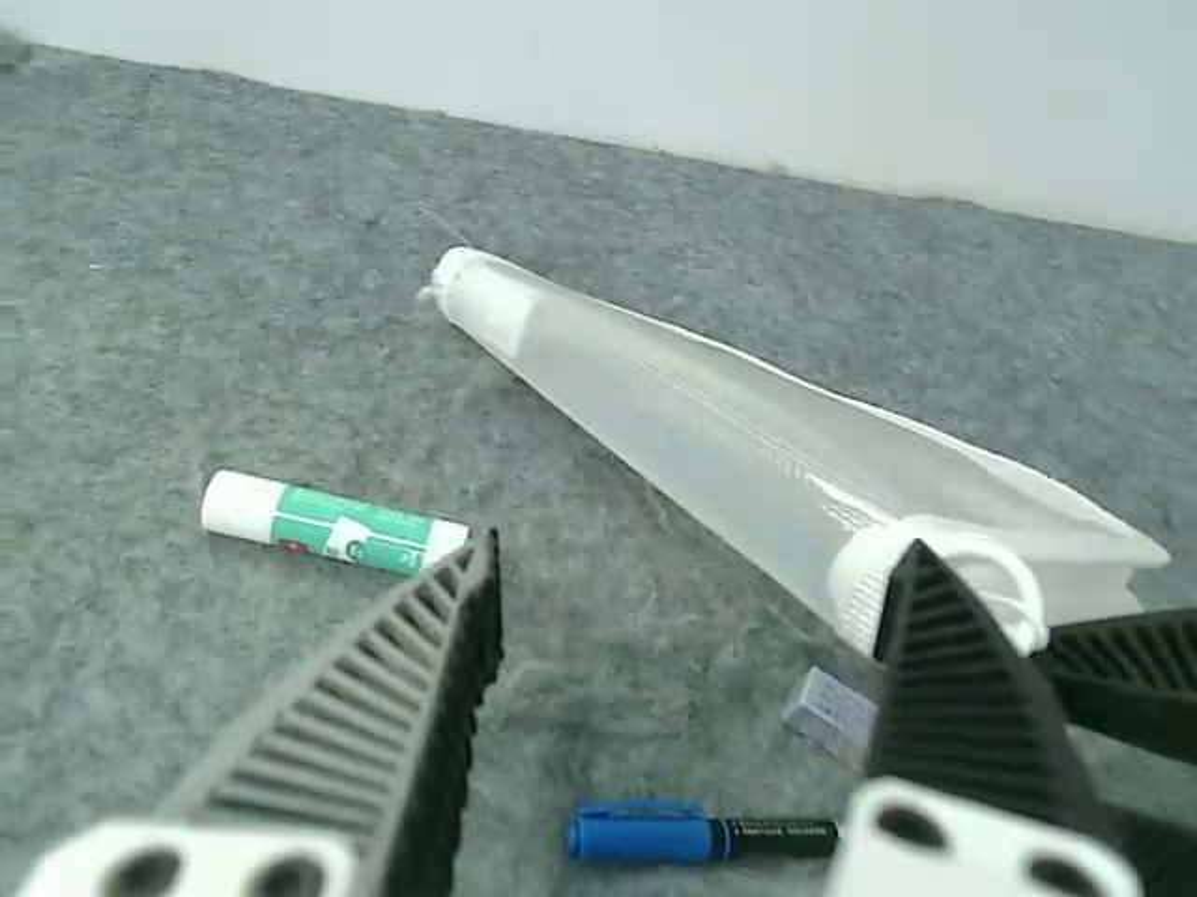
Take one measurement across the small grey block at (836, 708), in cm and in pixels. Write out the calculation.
Physical size ≈ 2.1 cm
Opposite edges: (815, 744), (849, 688)
Apparent size = √((849 - 815)² + (744 - 688)²) = 66 px
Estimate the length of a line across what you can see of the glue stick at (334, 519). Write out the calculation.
Physical size ≈ 2.0 cm
Opposite edges: (327, 555), (340, 496)
Apparent size = √((340 - 327)² + (555 - 496)²) = 60 px
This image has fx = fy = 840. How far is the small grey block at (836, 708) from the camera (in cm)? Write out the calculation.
Distance from the camera = focal length · physical size / apparent size = 840 · 2.1 / 66 = 26.7 cm
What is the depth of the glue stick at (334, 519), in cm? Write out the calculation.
Distance from the camera = focal length · physical size / apparent size = 840 · 2.0 / 60 = 28.0 cm
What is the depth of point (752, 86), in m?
0.456
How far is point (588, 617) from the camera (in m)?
0.289
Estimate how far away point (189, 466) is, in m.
0.292
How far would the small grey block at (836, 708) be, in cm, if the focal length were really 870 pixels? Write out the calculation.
Distance from the camera = focal length · physical size / apparent size = 870 · 2.1 / 66 = 27.7 cm
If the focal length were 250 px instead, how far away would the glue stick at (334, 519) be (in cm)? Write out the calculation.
Distance from the camera = focal length · physical size / apparent size = 250 · 2.0 / 60 = 8.3 cm
